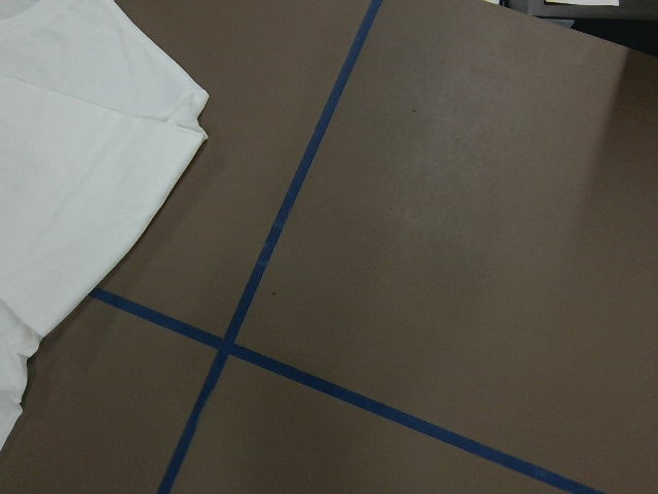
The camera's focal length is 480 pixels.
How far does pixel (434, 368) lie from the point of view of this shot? Approx. 0.404 m.
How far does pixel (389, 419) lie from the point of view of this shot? Approx. 0.396 m.
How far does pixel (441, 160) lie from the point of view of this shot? Approx. 0.440 m.
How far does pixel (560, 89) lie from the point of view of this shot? Approx. 0.452 m.
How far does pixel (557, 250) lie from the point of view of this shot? Approx. 0.422 m.
